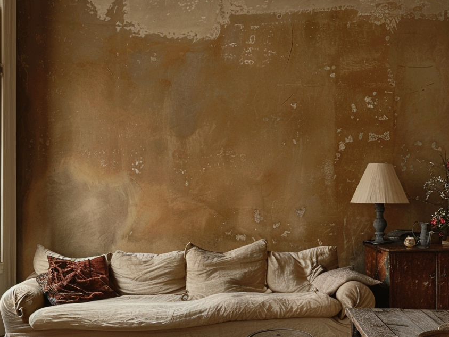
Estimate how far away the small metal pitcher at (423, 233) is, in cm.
432.4
